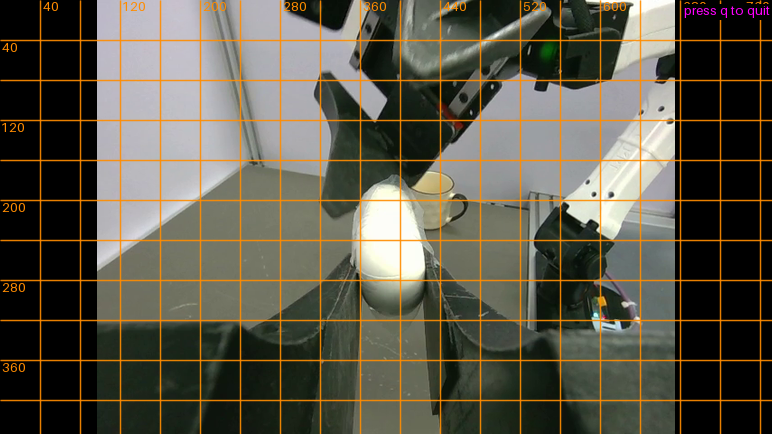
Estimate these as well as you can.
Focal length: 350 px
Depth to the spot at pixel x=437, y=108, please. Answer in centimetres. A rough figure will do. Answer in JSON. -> {"result_cm": 21}
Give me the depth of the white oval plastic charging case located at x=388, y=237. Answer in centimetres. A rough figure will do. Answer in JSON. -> {"result_cm": 12}
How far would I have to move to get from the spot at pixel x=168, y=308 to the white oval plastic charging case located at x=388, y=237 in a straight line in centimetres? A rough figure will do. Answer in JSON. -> {"result_cm": 55}
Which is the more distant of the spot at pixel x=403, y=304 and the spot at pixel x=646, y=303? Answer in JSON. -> {"result": "spot at pixel x=646, y=303"}
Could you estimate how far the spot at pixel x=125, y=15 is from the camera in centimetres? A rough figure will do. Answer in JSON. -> {"result_cm": 61}
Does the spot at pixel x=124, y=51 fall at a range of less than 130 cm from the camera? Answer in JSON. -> {"result": true}
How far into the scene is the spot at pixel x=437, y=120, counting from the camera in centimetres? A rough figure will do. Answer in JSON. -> {"result_cm": 21}
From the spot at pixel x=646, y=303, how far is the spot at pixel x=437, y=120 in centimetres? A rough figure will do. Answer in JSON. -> {"result_cm": 54}
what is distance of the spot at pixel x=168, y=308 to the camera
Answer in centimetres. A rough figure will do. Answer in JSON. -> {"result_cm": 54}
